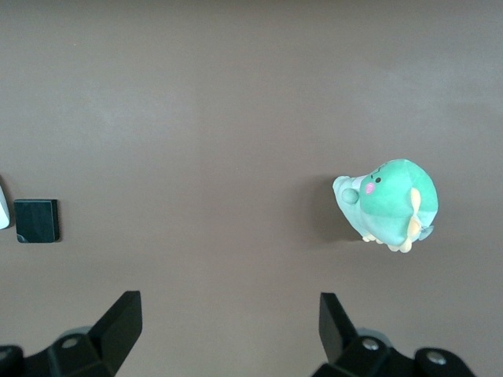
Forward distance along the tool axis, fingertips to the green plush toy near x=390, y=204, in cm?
Roughly 24.9 centimeters

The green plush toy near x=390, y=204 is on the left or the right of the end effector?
Right

